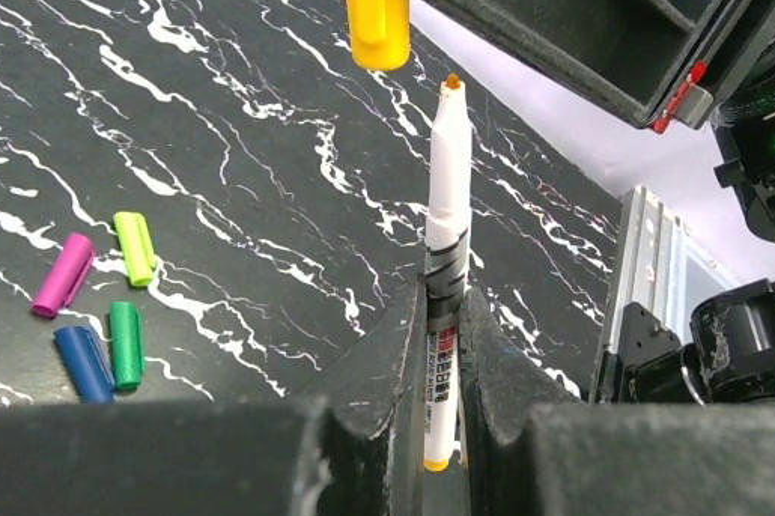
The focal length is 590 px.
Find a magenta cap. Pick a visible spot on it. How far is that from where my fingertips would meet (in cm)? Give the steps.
Where the fingertips would meet: pixel (442, 303), depth: about 14.9 cm
Magenta cap: pixel (66, 276), depth: about 28.0 cm
Forward = object depth - fingertip depth = 28.0 - 14.9 = 13.1 cm
Right of the fingertips: about -18.1 cm
Down from the fingertips: about 0.4 cm
Straight-line distance = sqrt(forward^2 + right^2 + down^2) = sqrt(13.1^2 + (-18.1)^2 + 0.4^2) = 22.3 cm
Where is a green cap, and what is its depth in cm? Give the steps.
Location: (124, 315)
Edge pixels: (124, 301), (130, 388)
Size in pixels = sqrt((130 - 124)^2 + (388 - 301)^2) = 87 px
Physical size: about 4.3 cm
Depth = focal length * physical size / size in pixels = 590 * 4.3 / 87 = 29.2 cm
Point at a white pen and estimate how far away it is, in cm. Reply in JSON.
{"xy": [449, 209], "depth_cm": 12.3}
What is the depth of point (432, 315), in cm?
12.6
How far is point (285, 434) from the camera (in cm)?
3.4
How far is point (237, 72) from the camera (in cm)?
42.8
